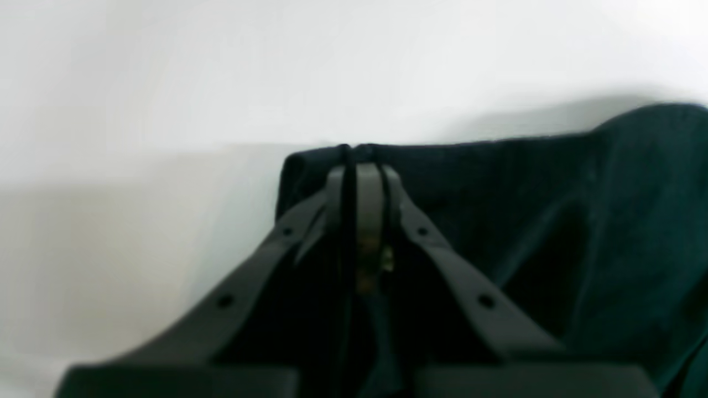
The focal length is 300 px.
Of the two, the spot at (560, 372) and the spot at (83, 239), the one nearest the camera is the spot at (560, 372).
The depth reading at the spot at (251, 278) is 2.7 inches.
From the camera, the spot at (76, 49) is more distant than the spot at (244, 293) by 1.8 inches.
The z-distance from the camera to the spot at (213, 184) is 4.9 inches.
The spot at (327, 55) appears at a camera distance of 4.9 inches.
